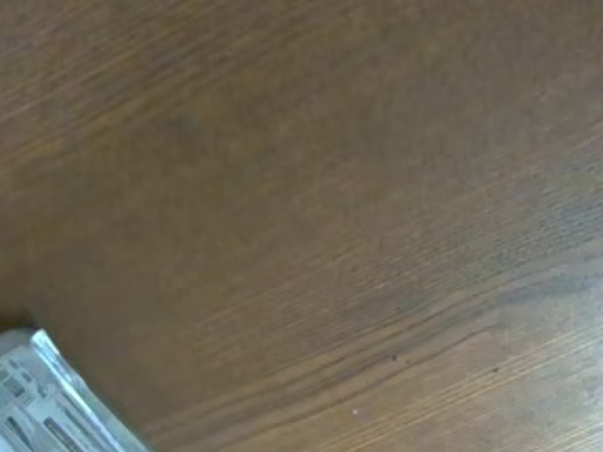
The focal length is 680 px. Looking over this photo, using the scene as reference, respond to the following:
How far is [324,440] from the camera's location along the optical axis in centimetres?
35.3

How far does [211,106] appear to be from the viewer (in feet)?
1.088

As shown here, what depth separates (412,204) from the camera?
0.333 m

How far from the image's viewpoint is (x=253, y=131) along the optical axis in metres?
0.332

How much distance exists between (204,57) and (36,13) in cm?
8.2

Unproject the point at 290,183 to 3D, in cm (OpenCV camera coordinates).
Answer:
(-0.5, -2.0, 33.5)

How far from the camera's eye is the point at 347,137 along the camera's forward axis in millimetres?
330

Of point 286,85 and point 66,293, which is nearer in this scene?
point 286,85

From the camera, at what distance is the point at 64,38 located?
332 mm

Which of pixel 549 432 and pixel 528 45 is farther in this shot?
pixel 549 432

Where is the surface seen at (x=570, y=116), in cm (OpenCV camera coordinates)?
(12.8, -5.2, 32.2)

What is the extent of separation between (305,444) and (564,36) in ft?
0.784

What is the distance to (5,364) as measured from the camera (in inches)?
11.92

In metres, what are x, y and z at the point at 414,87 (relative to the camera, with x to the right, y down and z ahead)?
(0.054, -0.065, 0.325)

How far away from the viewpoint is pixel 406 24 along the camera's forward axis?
1.053 ft

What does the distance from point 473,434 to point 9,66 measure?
0.295m

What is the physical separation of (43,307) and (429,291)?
0.646 ft

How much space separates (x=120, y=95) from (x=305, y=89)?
0.292 ft

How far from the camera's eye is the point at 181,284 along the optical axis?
34.5cm

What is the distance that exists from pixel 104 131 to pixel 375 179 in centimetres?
13.3
